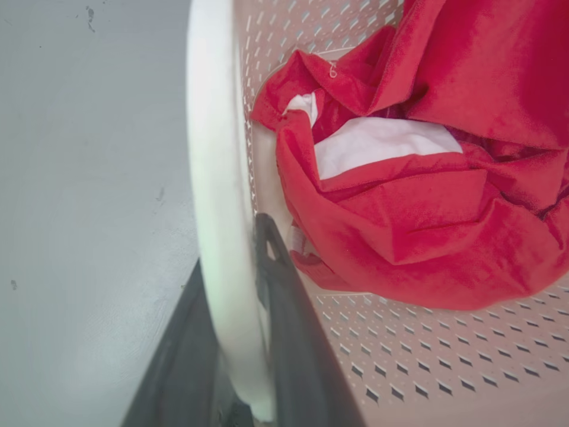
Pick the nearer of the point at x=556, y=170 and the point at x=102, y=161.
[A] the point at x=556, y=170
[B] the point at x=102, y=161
[A]
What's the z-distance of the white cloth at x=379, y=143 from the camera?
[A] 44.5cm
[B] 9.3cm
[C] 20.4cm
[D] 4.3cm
[C]
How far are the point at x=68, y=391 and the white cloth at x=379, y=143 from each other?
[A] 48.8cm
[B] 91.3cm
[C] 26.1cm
[A]
